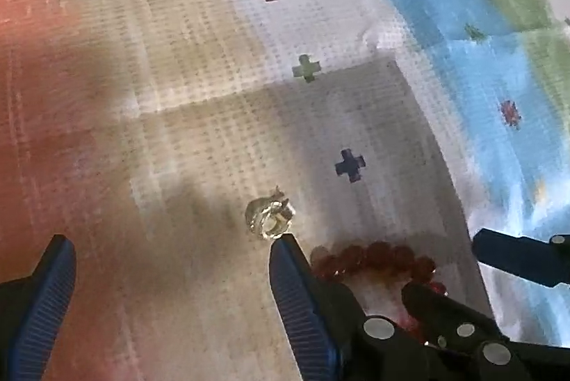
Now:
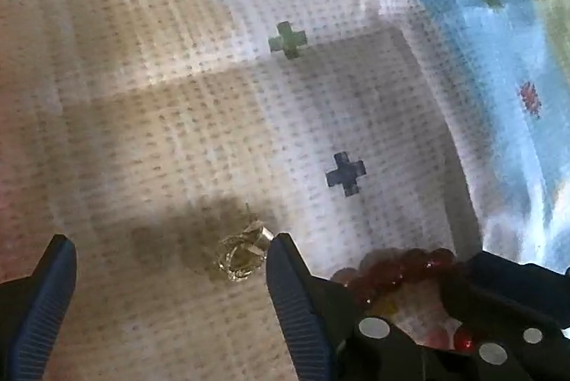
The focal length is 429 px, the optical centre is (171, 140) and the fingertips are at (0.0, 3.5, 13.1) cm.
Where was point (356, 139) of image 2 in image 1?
[359, 140]
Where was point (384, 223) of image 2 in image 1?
[382, 203]
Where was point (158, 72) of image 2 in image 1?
[211, 90]
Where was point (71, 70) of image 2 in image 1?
[147, 86]
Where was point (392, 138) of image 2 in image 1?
[387, 139]
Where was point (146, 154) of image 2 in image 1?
[202, 147]
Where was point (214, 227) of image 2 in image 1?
[252, 201]
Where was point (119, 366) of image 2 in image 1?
[181, 301]
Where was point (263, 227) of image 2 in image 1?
[288, 201]
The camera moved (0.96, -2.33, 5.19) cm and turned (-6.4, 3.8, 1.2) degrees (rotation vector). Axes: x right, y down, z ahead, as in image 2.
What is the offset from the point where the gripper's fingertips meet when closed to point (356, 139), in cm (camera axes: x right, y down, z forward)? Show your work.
Same point in image 1: (359, 140)
Lens distortion: large, but it mostly cancels out here
With the camera's turn undone = (359, 140) rotated by (6.4, -3.8, -1.2) degrees = (327, 89)
Disparity in y = 89 - 139 = -50 px
Pixels from centre = 89 - 140 = -51 px
Depth = (focal length * move down - pixels from centre * move ahead) / disparity = (429 * (-2.33) - (-51) * 5.19) / (-50) = (-999.57 - (-264.69)) / (-50) = -734.88 / (-50) = 14.7 cm
Right of the camera ~ 6.8 cm
Down from the camera ~ 0.0 cm
From the fingertips = (right, down, depth) - fingertips = (6.8, 0.0, 14.7) - (0.0, 3.5, 13.1) = (6.8, -3.5, 1.6) cm
Between the fingers? no
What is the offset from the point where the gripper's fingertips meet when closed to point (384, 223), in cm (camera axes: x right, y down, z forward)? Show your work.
Same point in image 1: (382, 203)
Lens distortion: large, but it mostly cancels out here
With the camera's turn undone = (382, 203) rotated by (6.4, -3.8, -1.2) degrees = (347, 150)
Disparity in y = 150 - 223 = -73 px
Pixels from centre = 150 - 140 = 10 px
Depth = (focal length * move down - pixels from centre * move ahead) / disparity = (429 * (-2.33) - 10 * 5.19) / (-73) = (-999.57 - 51.9) / (-73) = -1051.47 / (-73) = 14.4 cm
Right of the camera ~ 8.0 cm
Down from the camera ~ 3.1 cm
From the fingertips = (right, down, depth) - fingertips = (8.0, 3.1, 14.4) - (0.0, 3.5, 13.1) = (8.0, -0.4, 1.3) cm
Between the fingers? no
